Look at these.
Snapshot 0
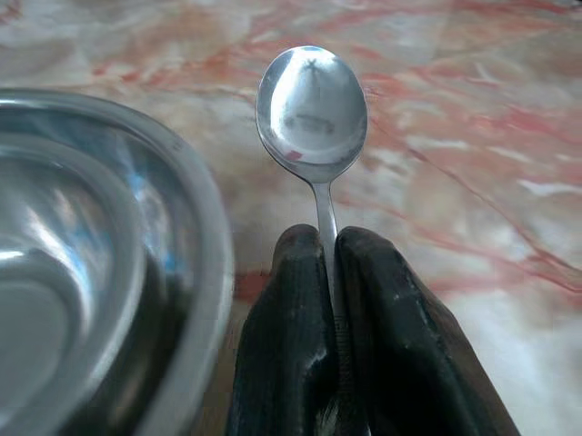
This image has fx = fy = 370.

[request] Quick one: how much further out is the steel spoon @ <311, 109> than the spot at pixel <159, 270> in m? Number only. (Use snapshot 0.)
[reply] 0.038
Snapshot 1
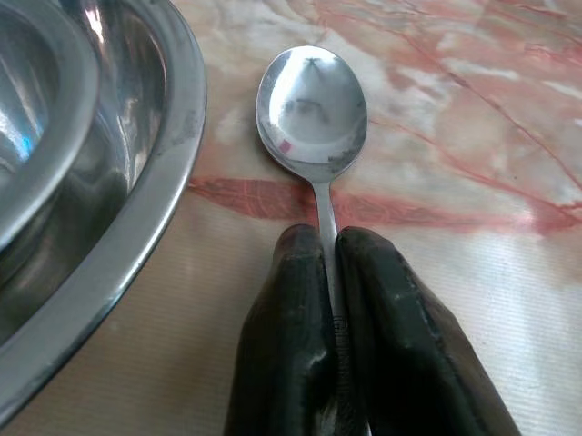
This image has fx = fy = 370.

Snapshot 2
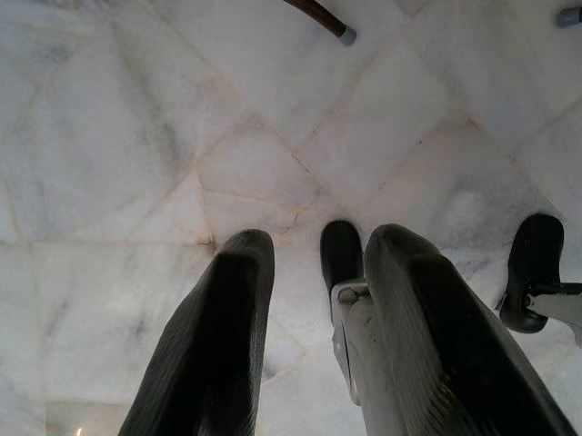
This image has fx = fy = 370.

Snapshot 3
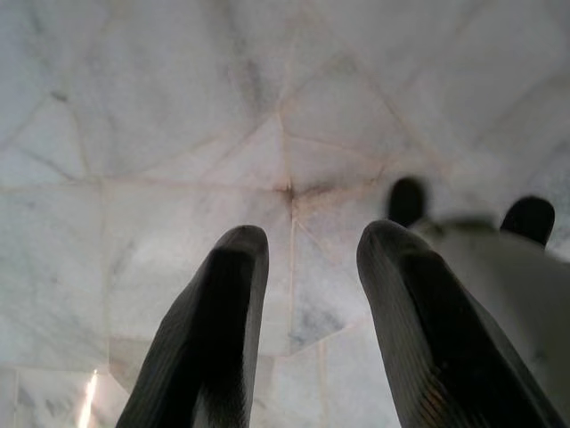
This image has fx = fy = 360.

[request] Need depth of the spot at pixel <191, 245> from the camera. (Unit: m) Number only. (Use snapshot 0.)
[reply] 0.100
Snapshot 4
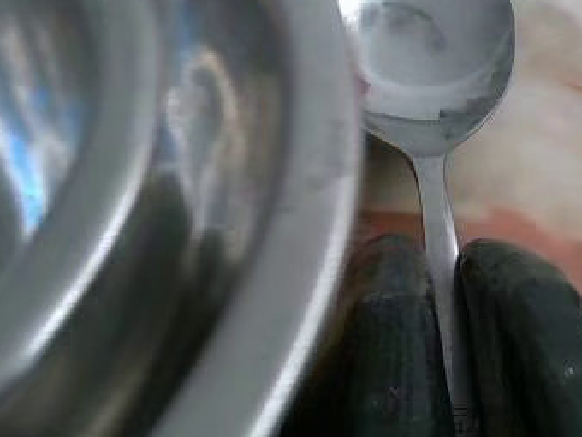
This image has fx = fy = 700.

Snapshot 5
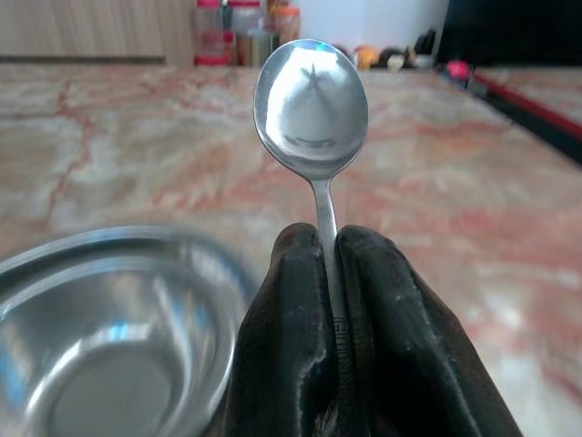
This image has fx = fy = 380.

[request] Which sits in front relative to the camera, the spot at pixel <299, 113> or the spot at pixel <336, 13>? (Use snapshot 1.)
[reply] spot at pixel <299, 113>
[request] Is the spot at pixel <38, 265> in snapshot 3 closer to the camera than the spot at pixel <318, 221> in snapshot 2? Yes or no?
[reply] no
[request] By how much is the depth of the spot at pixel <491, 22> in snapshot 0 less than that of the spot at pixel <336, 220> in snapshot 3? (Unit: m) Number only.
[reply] 0.297
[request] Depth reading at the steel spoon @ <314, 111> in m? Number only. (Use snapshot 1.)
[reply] 0.140
